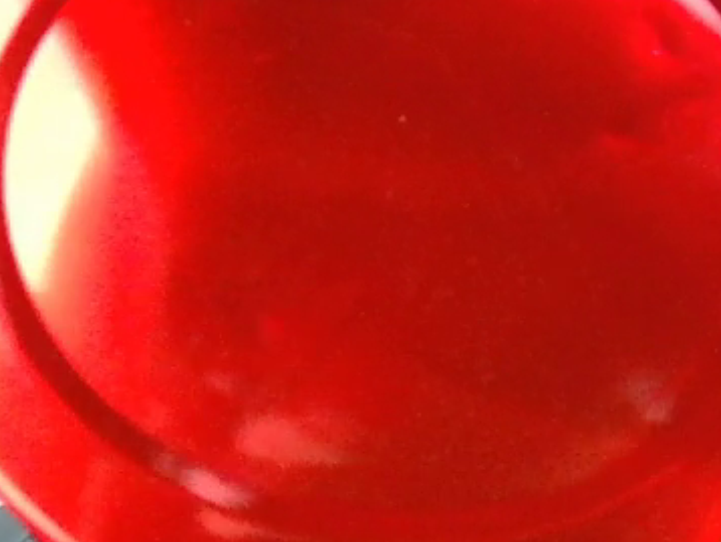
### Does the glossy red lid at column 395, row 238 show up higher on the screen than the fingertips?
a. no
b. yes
b

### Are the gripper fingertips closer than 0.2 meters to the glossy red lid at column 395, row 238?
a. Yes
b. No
a

